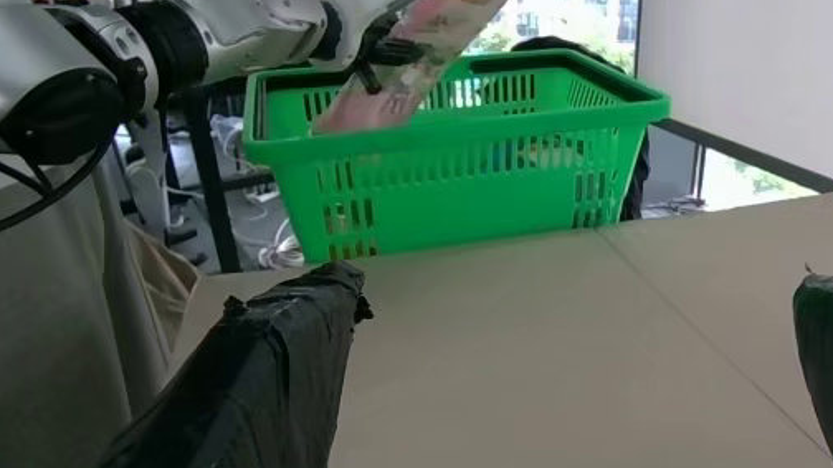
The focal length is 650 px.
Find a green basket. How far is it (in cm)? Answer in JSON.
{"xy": [463, 172], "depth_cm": 58.8}
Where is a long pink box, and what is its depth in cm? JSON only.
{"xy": [430, 17], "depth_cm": 54.8}
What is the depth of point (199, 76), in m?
0.407
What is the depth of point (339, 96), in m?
0.599
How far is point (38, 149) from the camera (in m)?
0.331
